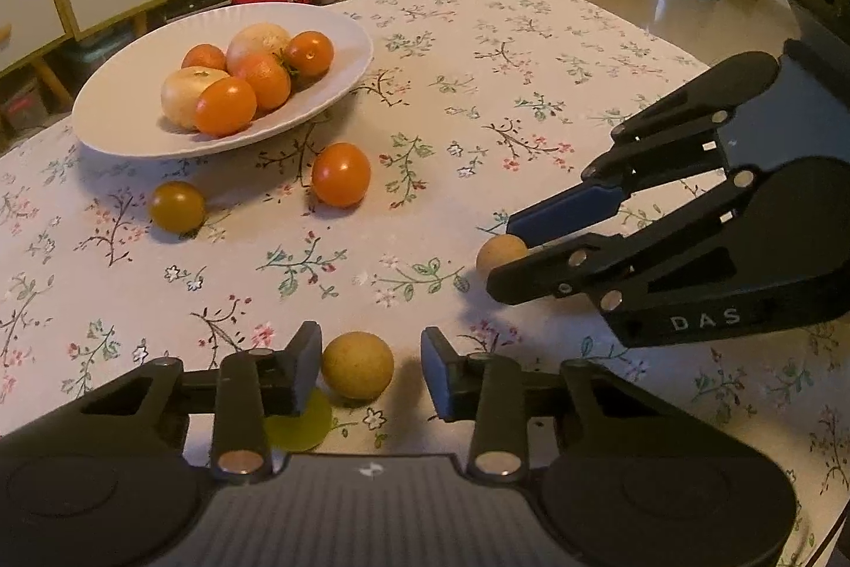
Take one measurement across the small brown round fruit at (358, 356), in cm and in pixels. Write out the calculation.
Real span: about 2.6 cm
Endpoints: (353, 400), (362, 331)
Apparent span = sqrt((362 - 353)^2 + (400 - 331)^2) = 70 px
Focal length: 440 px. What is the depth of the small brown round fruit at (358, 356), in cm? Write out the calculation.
Depth = focal length * real span / apparent span = 440 * 2.6 / 70 = 16.3 cm
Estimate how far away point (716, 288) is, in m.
0.08
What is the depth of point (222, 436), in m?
0.07
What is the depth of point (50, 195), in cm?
24.3
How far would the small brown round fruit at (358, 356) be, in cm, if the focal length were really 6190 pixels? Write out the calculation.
Depth = focal length * real span / apparent span = 6190 * 2.6 / 70 = 229.9 cm
